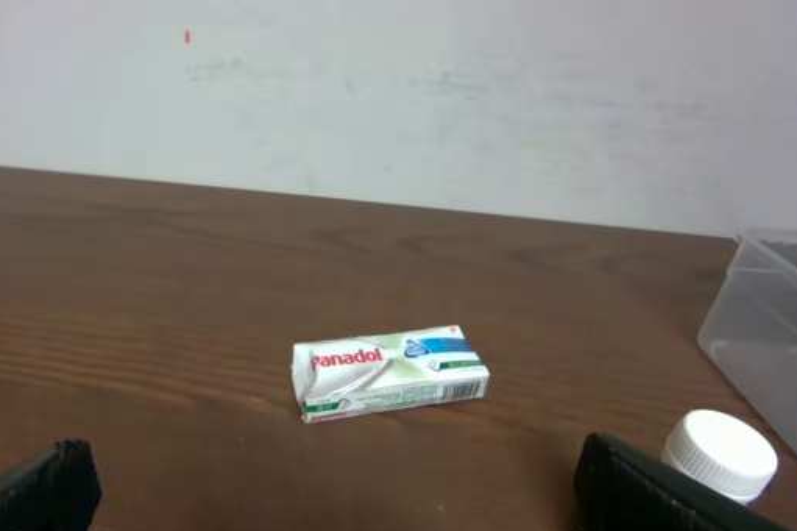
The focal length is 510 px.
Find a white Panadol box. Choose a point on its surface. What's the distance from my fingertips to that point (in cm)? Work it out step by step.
Where the fingertips would meet: pixel (320, 461), depth ≈ 9.5 cm
White Panadol box: pixel (361, 375), depth ≈ 31.6 cm
Ahead = object depth - fingertip depth = 31.6 - 9.5 = 22.1 cm
Right of the fingertips ≈ 2.3 cm
Down from the fingertips ≈ 2.4 cm
Total distance = √(ahead² + right² + down²) = √(22.1² + 2.3² + 2.4²) = 22.3 cm
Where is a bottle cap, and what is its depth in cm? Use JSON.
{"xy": [718, 450], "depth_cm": 17.5}
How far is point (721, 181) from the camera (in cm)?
55.6
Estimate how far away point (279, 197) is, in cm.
60.7
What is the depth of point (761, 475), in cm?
17.0
